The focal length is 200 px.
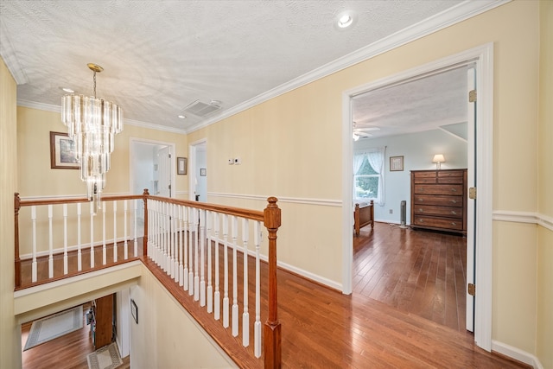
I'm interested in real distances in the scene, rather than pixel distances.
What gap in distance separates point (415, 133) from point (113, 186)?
23.7 ft

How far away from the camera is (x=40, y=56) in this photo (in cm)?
204

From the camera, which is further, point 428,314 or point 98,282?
point 98,282

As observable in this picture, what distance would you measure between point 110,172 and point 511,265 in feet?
17.9

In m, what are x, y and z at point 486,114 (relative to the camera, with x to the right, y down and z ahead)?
(1.49, -0.50, 1.44)

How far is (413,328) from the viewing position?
1.65 meters

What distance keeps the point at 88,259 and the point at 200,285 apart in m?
2.28

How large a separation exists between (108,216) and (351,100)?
4.57 metres

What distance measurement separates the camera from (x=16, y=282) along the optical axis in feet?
7.14

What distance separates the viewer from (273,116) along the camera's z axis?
9.62 ft

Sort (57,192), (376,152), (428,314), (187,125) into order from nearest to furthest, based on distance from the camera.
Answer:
(428,314) → (57,192) → (187,125) → (376,152)

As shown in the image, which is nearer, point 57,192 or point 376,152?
point 57,192

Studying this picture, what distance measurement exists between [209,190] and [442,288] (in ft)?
13.0

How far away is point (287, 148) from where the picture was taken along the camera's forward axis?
9.01 ft

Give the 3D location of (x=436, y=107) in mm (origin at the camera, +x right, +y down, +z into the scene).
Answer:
(2870, -1377, 3623)

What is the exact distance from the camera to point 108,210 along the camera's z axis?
380cm

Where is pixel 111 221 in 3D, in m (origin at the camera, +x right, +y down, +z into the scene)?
(-3.16, 0.71, 3.88)

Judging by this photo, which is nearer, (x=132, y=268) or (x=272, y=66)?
(x=272, y=66)

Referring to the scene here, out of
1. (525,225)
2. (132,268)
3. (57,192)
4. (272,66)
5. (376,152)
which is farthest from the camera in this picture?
(376,152)

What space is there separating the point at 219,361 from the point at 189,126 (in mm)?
4418

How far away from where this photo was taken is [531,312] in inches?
51.7

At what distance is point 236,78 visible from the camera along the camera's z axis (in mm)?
2564

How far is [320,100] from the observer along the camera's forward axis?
2.38 meters
